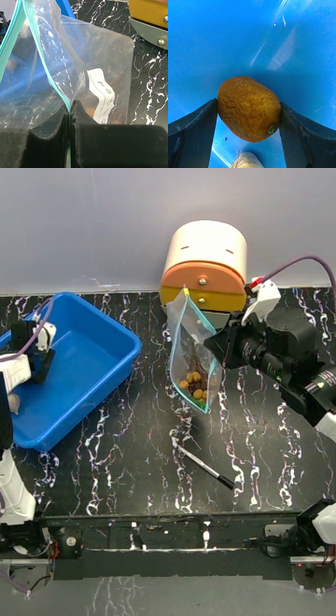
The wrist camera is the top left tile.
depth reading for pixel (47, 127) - 8.1 centimetres
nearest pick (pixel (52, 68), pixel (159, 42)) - Pixel (52, 68)
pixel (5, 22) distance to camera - 43.8 centimetres
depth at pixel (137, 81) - 45.3 centimetres
